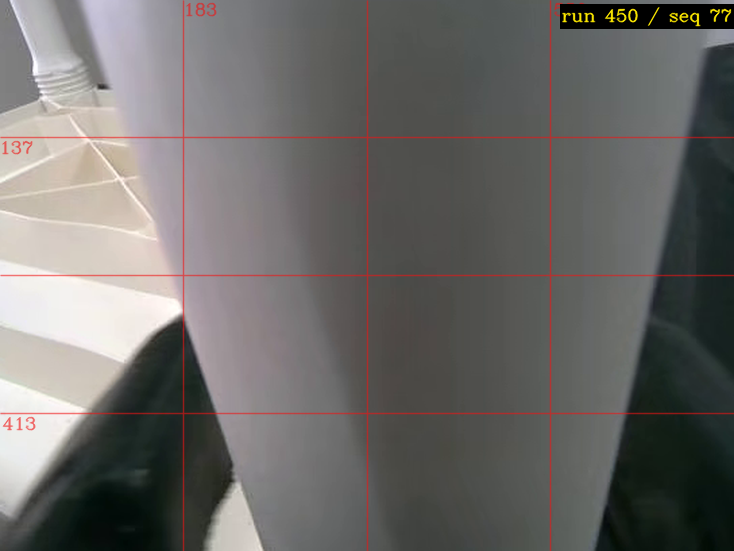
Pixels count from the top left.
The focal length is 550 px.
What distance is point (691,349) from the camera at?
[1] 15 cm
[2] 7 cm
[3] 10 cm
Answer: [2] 7 cm
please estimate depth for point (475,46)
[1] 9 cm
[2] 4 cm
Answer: [2] 4 cm
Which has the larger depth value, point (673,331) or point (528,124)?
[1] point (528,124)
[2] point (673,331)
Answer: [2] point (673,331)
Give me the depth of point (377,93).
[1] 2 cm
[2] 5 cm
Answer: [2] 5 cm
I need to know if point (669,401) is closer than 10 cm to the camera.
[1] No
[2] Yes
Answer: [2] Yes
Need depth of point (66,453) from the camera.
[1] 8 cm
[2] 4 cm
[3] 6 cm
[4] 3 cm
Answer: [3] 6 cm
